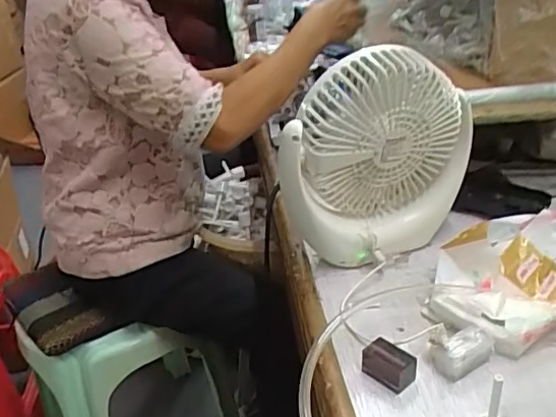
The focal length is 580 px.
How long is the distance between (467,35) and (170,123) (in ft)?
1.40

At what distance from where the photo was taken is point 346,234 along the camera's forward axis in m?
0.61

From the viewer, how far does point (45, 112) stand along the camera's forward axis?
2.747 feet

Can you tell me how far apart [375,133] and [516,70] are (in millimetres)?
291

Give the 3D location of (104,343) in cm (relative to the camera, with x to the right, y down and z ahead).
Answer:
(-28.4, 22.0, 95.8)

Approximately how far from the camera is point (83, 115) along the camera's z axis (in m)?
0.82

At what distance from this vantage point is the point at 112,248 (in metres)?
0.90

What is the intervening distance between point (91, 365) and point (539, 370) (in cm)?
73.1

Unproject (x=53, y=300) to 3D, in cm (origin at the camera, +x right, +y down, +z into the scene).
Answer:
(-39.5, 16.2, 103.2)

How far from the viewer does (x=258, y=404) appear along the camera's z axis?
1.34 metres

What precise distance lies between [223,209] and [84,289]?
27.3cm

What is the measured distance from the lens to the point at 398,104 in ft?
1.76

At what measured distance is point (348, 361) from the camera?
495 millimetres

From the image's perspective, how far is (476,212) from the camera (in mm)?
671

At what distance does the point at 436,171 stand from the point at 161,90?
1.194ft

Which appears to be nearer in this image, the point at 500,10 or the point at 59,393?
the point at 500,10

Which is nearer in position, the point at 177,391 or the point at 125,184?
the point at 125,184

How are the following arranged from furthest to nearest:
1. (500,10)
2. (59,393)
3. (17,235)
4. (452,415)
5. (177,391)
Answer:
1. (17,235)
2. (177,391)
3. (59,393)
4. (500,10)
5. (452,415)

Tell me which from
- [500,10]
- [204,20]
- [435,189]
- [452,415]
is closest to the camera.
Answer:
[452,415]

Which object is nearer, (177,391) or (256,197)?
(256,197)

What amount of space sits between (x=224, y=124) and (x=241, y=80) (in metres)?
0.07

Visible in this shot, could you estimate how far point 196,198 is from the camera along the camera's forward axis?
97.5 cm

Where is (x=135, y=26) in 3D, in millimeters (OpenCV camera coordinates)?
(-182, -232, 751)
